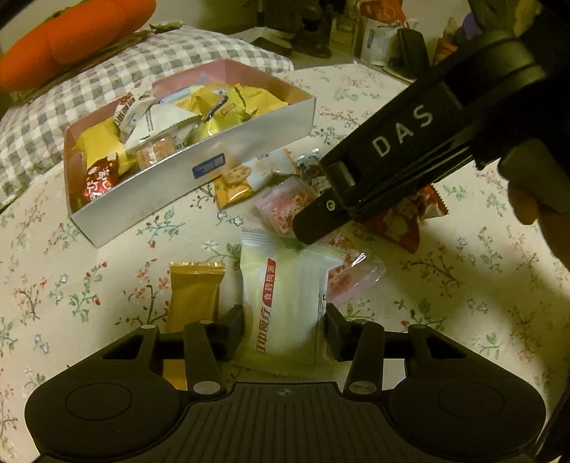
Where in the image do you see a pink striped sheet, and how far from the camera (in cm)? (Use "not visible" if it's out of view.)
not visible
Find a silver box. Give the pixel, then the depth in cm. (Use "not visible" if it's out of view.)
column 200, row 178, 22.1 cm
